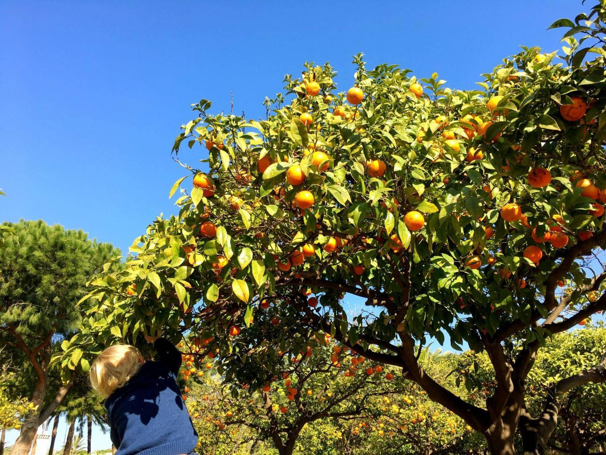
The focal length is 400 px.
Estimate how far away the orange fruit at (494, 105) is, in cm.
175.8
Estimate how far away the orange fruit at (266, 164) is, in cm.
182.7
